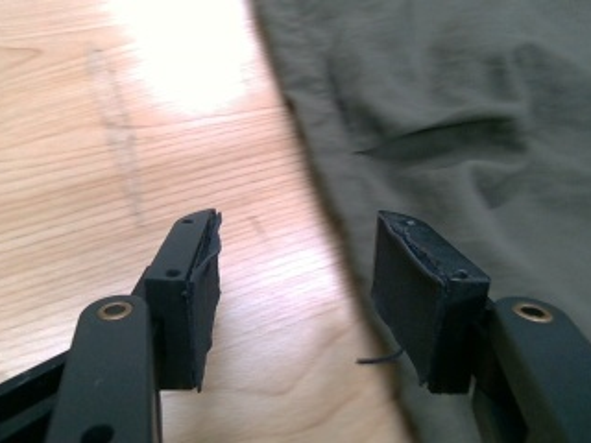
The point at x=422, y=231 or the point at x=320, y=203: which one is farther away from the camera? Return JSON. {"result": "point at x=320, y=203"}
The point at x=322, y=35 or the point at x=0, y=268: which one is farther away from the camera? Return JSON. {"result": "point at x=322, y=35"}
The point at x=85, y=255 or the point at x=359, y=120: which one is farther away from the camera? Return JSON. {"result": "point at x=359, y=120"}
